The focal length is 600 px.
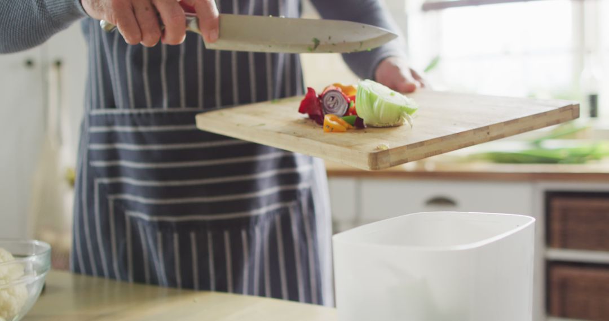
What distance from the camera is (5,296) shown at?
70 cm

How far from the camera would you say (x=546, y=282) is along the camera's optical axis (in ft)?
5.99

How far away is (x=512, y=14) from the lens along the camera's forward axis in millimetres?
2645

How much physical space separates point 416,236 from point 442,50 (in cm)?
226

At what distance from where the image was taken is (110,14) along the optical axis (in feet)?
2.37

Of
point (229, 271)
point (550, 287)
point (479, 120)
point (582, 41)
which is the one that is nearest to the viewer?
point (479, 120)

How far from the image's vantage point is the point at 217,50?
1.05 m

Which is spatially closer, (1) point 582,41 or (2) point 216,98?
(2) point 216,98

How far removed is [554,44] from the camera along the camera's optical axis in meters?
2.60

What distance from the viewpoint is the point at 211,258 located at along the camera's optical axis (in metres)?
1.04

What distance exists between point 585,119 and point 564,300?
0.92 m

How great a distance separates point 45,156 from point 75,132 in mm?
270

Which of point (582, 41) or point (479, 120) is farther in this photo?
point (582, 41)

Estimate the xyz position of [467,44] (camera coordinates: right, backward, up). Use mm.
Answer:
(743, -2734, 530)

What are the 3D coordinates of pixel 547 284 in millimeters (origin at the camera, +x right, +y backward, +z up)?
(740, -1827, -376)

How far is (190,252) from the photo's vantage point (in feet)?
3.42

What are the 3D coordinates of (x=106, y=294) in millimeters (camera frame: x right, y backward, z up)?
(-298, -907, -203)

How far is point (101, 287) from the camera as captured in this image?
0.95 meters

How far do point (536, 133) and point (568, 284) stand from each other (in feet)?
2.83

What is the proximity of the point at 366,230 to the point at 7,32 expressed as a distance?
63 cm

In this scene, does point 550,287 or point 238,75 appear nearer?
point 238,75

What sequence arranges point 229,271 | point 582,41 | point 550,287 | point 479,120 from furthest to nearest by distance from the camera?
point 582,41, point 550,287, point 229,271, point 479,120

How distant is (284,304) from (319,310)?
5 centimetres
